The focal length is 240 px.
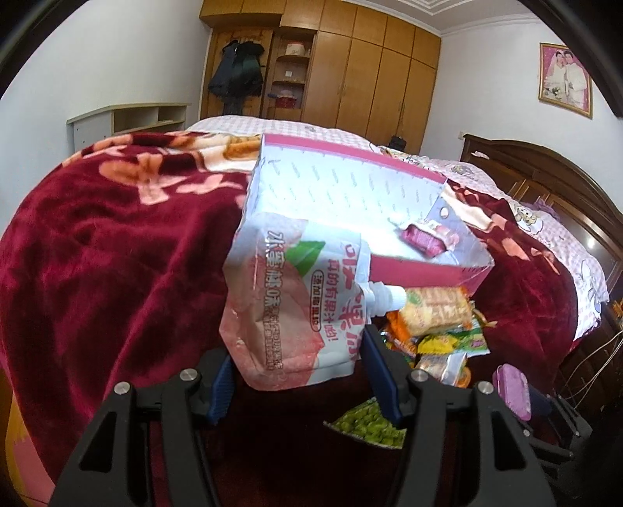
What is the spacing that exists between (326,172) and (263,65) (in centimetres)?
326.5

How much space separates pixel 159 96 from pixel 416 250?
257.2 centimetres

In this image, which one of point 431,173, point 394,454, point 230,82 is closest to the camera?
point 394,454

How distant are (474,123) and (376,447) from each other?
2.70 meters

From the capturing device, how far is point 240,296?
0.300 feet

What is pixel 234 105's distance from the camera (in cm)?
258.6

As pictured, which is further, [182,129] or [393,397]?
[182,129]

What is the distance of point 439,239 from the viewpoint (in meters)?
0.25

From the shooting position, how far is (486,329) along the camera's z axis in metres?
0.21

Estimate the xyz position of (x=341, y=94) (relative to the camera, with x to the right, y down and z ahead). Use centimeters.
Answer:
(46.9, -201.8, 223.5)

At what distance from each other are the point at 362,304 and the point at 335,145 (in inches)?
9.27

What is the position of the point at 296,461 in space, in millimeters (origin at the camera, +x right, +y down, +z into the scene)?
(-3, 119, 110)

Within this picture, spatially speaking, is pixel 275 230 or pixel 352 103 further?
pixel 352 103

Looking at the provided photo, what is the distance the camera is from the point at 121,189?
242 millimetres

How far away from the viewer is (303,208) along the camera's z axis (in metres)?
0.31

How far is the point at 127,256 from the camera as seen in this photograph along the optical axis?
0.551 feet

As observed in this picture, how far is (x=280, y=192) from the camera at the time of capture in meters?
0.31

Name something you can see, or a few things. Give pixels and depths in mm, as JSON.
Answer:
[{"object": "pink-and-white juice pouch", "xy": [296, 308], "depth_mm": 95}]
